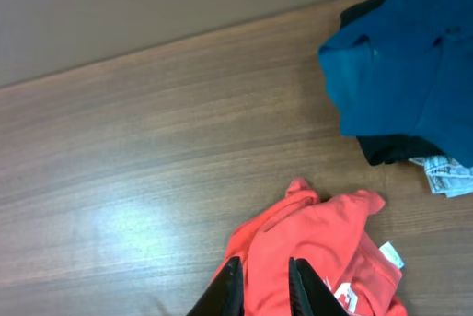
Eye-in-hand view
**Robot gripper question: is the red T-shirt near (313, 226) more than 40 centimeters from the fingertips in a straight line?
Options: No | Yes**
No

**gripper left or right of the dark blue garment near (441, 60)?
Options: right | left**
left

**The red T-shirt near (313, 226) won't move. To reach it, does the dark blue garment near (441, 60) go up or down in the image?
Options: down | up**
down

